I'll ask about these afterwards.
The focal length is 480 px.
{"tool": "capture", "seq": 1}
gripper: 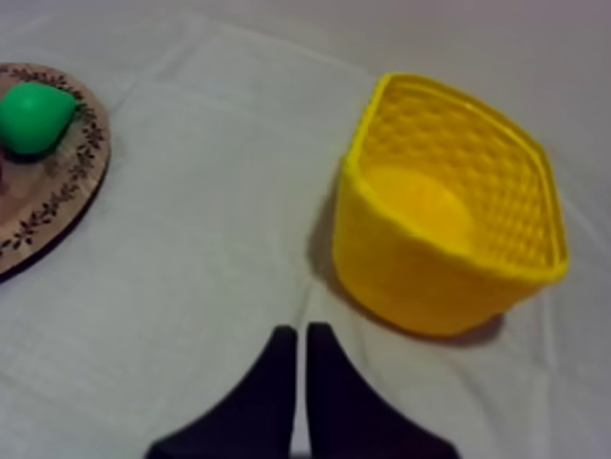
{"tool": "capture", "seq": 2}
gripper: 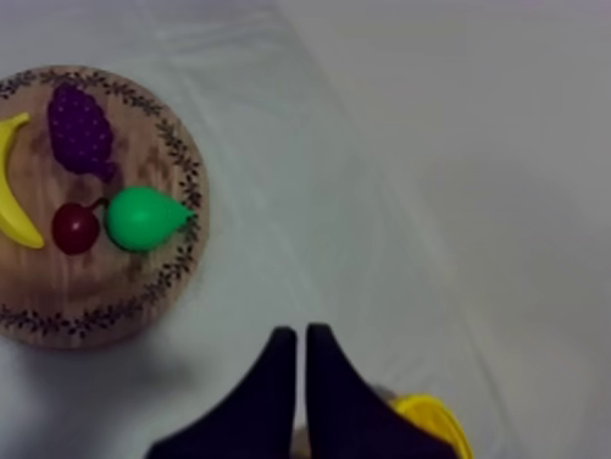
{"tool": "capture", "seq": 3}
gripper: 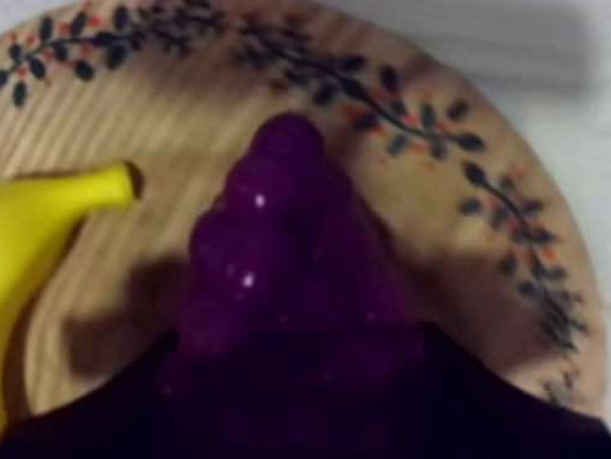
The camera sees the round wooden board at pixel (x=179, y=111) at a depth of 12.6 centimetres.
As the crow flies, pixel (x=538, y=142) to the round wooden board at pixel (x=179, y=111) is 10.9 centimetres.
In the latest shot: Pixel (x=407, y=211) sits 13.2 centimetres from the camera.
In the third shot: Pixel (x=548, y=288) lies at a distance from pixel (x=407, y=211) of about 5.4 centimetres.
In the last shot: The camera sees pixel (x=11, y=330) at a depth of 13.1 centimetres.
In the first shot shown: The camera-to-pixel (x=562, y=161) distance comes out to 61.7 centimetres.
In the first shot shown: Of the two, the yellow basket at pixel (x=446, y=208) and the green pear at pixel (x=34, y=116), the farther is the yellow basket.
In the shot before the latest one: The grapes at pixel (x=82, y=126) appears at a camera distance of 41.7 centimetres.
